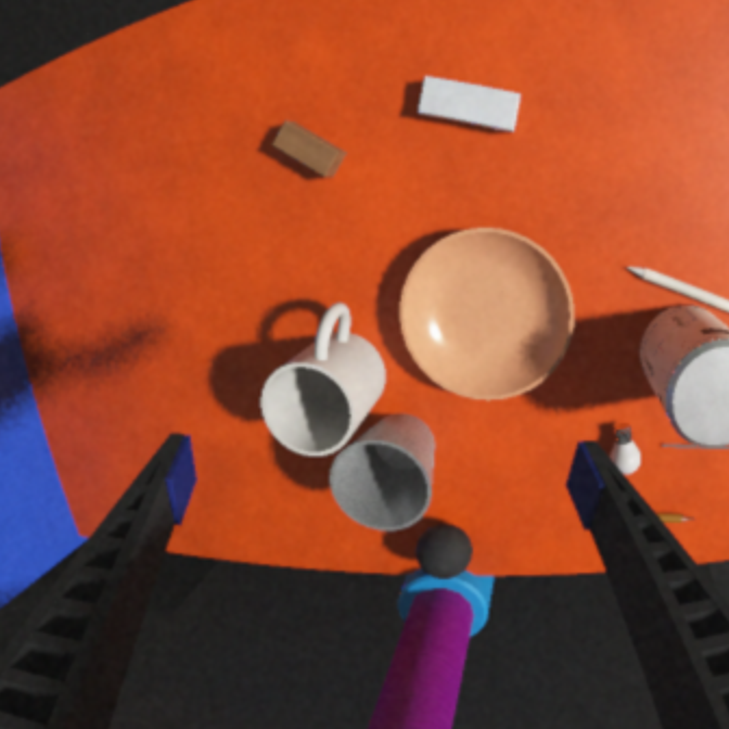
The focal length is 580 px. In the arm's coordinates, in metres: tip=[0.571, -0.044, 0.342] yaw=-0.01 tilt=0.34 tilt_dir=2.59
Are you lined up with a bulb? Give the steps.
Bulb: at (625, 450)
Going straight down, the gripper lands at: (485, 274)
Error right in the picture ≈ 0.131 m
Error up in the picture ≈ -0.128 m
Picture right, in the arm's axes = (cos(yaw), sin(yaw)) = (cos(-0.01), sin(-0.01)) = (1.000, -0.010)
Picture up, in the arm's axes = (-sin(yaw), cos(yaw)) = (0.010, 1.000)
Move = error right · picture right + error up · picture up = 0.131 · (1.000, -0.010) + (-0.128) · (0.010, 1.000) = (0.130, -0.129) m
Goal = tip + move = (0.571, -0.044) + (0.130, -0.129) = (0.701, -0.173) m
Length of the move = √(0.130² + (-0.129)²) = 0.183 m
Lined up (within 0.02 m)? 0.183 ≥ 0.02, so no
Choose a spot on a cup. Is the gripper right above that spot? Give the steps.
Cup: at (387, 474)
Going straight down, the gripper lands at: (485, 274)
Error right in the picture ≈ -0.068 m
Error up in the picture ≈ -0.182 m
Picture right, in the arm's axes = (cos(yaw), sin(yaw)) = (cos(-0.01), sin(-0.01)) = (1.000, -0.010)
Picture up, in the arm's axes = (-sin(yaw), cos(yaw)) = (0.010, 1.000)
Move = error right · picture right + error up · picture up = -0.068 · (1.000, -0.010) + (-0.182) · (0.010, 1.000) = (-0.070, -0.181) m
Goal = tip + move = (0.571, -0.044) + (-0.070, -0.181) = (0.501, -0.225) m
Length of the move = √((-0.070)² + (-0.181)²) = 0.194 m
Lined up (within 0.02 m)? 0.194 ≥ 0.02, so no
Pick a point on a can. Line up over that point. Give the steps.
Can: at (704, 376)
Going straight down, the gripper lands at: (485, 274)
Error right in the picture ≈ 0.153 m
Error up in the picture ≈ -0.032 m
Picture right, in the arm's axes = (cos(yaw), sin(yaw)) = (cos(-0.01), sin(-0.01)) = (1.000, -0.010)
Picture up, in the arm's axes = (-sin(yaw), cos(yaw)) = (0.010, 1.000)
Move = error right · picture right + error up · picture up = 0.153 · (1.000, -0.010) + (-0.032) · (0.010, 1.000) = (0.153, -0.034) m
Goal = tip + move = (0.571, -0.044) + (0.153, -0.034) = (0.724, -0.078) m
Length of the move = √(0.153² + (-0.034)²) = 0.157 m
Lined up to begin with (within 0.02 m)? 0.157 ≥ 0.02, so no
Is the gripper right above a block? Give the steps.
Block: at (469, 103)
Going straight down, the gripper lands at: (485, 274)
Error right in the picture ≈ -0.016 m
Error up in the picture ≈ 0.131 m
Picture right, in the arm's axes = (cos(yaw), sin(yaw)) = (cos(-0.01), sin(-0.01)) = (1.000, -0.010)
Picture up, in the arm's axes = (-sin(yaw), cos(yaw)) = (0.010, 1.000)
Move = error right · picture right + error up · picture up = -0.016 · (1.000, -0.010) + 0.131 · (0.010, 1.000) = (-0.015, 0.131) m
Goal = tip + move = (0.571, -0.044) + (-0.015, 0.131) = (0.556, 0.087) m
Length of the move = √((-0.015)² + 0.131²) = 0.132 m
Lined up (within 0.02 m)? 0.132 ≥ 0.02, so no
